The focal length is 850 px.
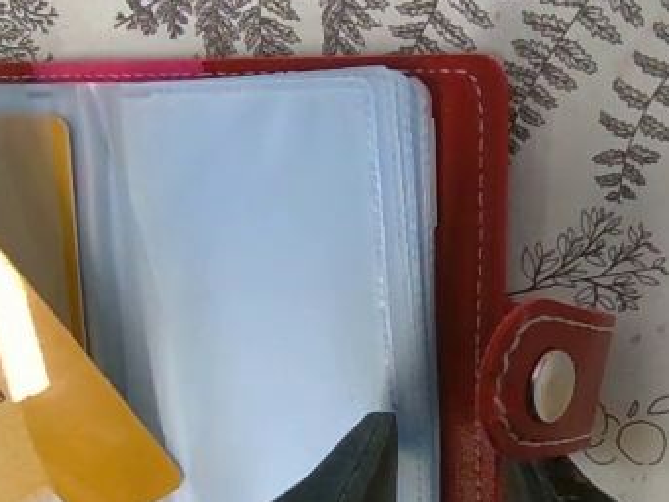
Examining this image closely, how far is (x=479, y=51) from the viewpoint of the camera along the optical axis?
142 mm

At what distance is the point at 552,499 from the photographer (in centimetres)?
9.6

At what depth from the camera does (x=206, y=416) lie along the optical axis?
6.81 inches

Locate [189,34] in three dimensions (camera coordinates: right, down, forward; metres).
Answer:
(-0.027, -0.040, 0.170)

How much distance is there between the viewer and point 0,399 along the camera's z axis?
17.0 centimetres

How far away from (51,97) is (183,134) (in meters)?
0.03

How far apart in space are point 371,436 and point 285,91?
0.197ft

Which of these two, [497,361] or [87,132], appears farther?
[87,132]

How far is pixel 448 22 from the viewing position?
144 millimetres

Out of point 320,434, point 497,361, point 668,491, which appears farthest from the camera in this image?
point 320,434

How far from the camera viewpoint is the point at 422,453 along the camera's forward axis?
148 mm

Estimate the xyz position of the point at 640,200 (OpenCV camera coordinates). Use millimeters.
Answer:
(49, -8, 132)

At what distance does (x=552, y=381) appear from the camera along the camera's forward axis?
0.380ft

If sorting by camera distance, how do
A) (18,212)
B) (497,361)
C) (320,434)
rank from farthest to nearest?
(18,212) > (320,434) > (497,361)

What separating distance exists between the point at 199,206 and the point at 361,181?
0.04 metres

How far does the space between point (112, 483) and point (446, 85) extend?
104 mm

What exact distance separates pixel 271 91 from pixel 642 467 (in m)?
0.09

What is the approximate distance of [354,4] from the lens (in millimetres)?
152

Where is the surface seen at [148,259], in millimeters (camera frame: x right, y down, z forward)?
(-35, 2, 172)

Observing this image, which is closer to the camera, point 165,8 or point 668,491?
point 668,491

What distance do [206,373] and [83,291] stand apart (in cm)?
3.3

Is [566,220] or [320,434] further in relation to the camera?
[320,434]

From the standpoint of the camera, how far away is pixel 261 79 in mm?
152
